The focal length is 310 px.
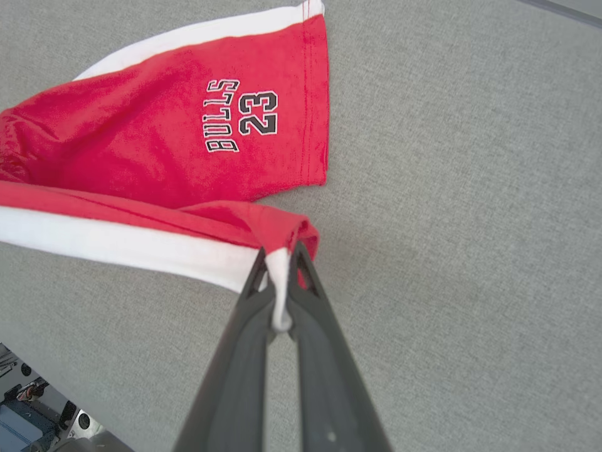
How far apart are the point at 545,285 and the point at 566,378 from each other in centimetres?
6.5

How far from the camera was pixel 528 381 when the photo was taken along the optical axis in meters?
0.226

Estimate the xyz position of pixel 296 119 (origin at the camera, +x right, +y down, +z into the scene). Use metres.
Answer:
(-0.003, -0.085, 0.248)

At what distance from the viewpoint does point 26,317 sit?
11.18 inches

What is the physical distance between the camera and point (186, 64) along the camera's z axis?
9.98 inches

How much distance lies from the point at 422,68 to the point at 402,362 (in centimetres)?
22.6

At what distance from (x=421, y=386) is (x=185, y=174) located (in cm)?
24.4

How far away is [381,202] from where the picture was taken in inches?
9.51

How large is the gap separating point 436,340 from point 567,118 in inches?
7.48

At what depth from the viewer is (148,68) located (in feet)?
0.827

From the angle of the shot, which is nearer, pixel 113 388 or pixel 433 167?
pixel 433 167

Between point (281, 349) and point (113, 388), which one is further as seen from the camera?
point (113, 388)

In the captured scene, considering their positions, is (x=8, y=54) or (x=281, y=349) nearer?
(x=281, y=349)

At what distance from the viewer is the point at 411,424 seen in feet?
0.761

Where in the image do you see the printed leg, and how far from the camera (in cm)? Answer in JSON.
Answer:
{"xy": [219, 125], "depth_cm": 25.2}

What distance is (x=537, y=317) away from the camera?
228mm

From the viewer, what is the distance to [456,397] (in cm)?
23.0

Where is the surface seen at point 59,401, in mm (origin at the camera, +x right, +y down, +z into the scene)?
(-244, 179, 286)
